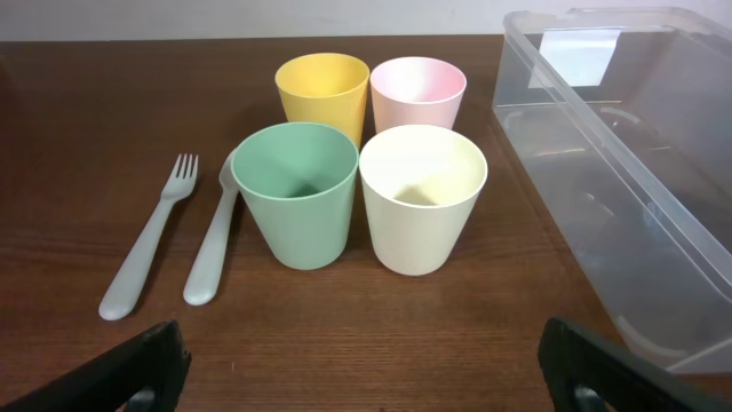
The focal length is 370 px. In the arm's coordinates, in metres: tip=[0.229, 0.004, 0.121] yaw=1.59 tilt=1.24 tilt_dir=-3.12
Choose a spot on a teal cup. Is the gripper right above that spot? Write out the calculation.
Teal cup: at (295, 159)
Spot straight below the gripper: below the image
Error right in the image ≈ -0.053 m
Error up in the image ≈ 0.172 m
Image right, in the arm's axes = (cos(yaw), sin(yaw)) = (cos(1.59), sin(1.59)) = (-0.019, 1.000)
Image up, in the arm's axes = (-sin(yaw), cos(yaw)) = (-1.000, -0.019)
Move = error right × image right + error up × image up = -0.053 × (-0.019, 1.000) + 0.172 × (-1.000, -0.019) = (-0.171, -0.056) m
Target = tip + move = (0.229, 0.004) + (-0.171, -0.056) = (0.058, -0.052) m
Length of the move = √((-0.171)² + (-0.056)²) = 0.180 m
Lined up (within 0.02 m)? 0.180 ≥ 0.02, so no
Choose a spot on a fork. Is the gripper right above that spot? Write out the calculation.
Fork: at (126, 287)
Spot straight below the gripper: below the image
Error right in the image ≈ -0.165 m
Error up in the image ≈ 0.094 m
Image right, in the arm's axes = (cos(yaw), sin(yaw)) = (cos(1.59), sin(1.59)) = (-0.019, 1.000)
Image up, in the arm's axes = (-sin(yaw), cos(yaw)) = (-1.000, -0.019)
Move = error right × image right + error up × image up = -0.165 × (-0.019, 1.000) + 0.094 × (-1.000, -0.019) = (-0.091, -0.167) m
Target = tip + move = (0.229, 0.004) + (-0.091, -0.167) = (0.138, -0.163) m
Length of the move = √((-0.091)² + (-0.167)²) = 0.190 m
Lined up (within 0.02 m)? 0.190 ≥ 0.02, so no
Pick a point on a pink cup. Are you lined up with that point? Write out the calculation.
Pink cup: at (418, 84)
Spot straight below the gripper: below the image
Error right in the image ≈ 0.044 m
Error up in the image ≈ 0.268 m
Image right, in the arm's axes = (cos(yaw), sin(yaw)) = (cos(1.59), sin(1.59)) = (-0.019, 1.000)
Image up, in the arm's axes = (-sin(yaw), cos(yaw)) = (-1.000, -0.019)
Move = error right × image right + error up × image up = 0.044 × (-0.019, 1.000) + 0.268 × (-1.000, -0.019) = (-0.269, 0.039) m
Target = tip + move = (0.229, 0.004) + (-0.269, 0.039) = (-0.040, 0.043) m
Length of the move = √((-0.269)² + 0.039²) = 0.272 m
Lined up (within 0.02 m)? 0.272 ≥ 0.02, so no
